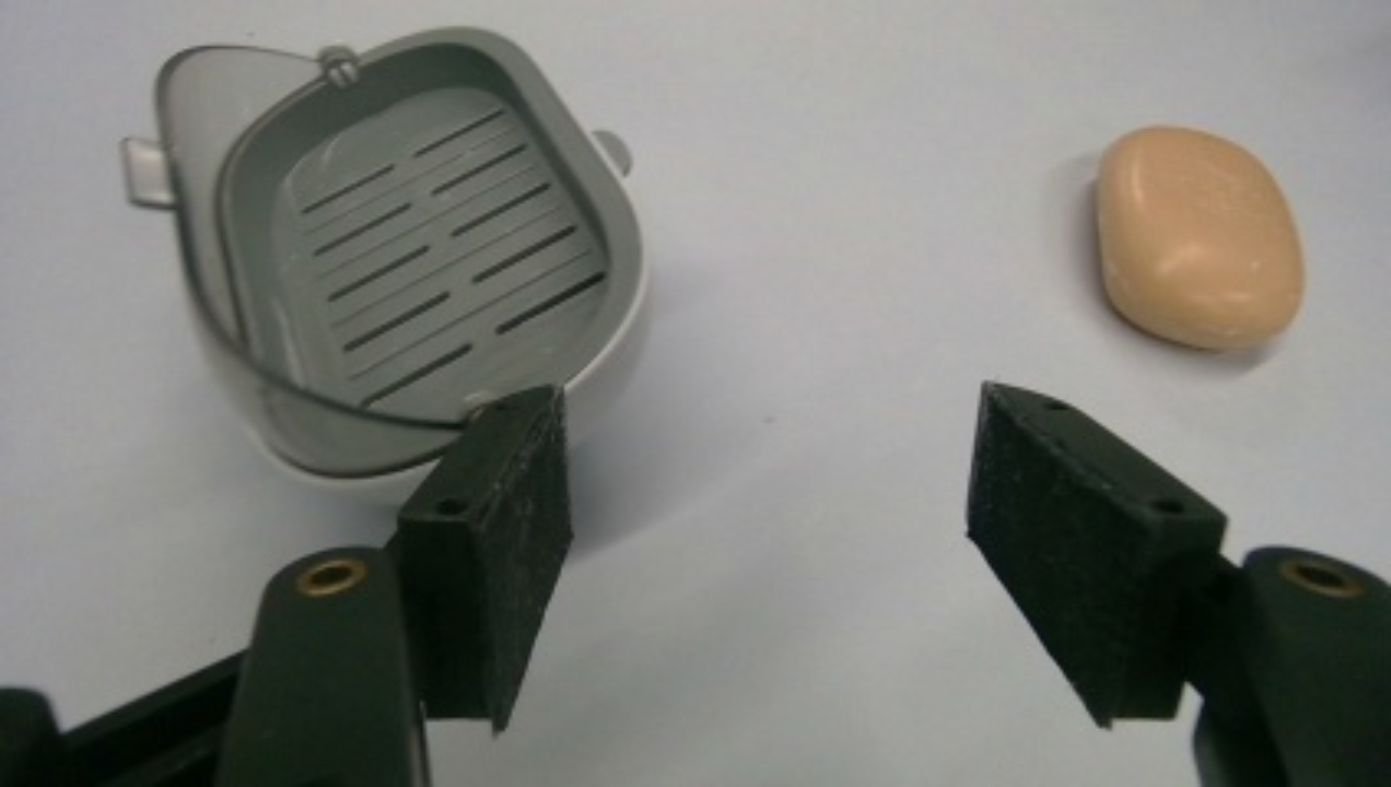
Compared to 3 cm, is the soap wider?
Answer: yes
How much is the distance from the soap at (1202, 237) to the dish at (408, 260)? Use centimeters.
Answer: Just about 21.9 cm.
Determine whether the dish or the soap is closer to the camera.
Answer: The nearer one is the dish.
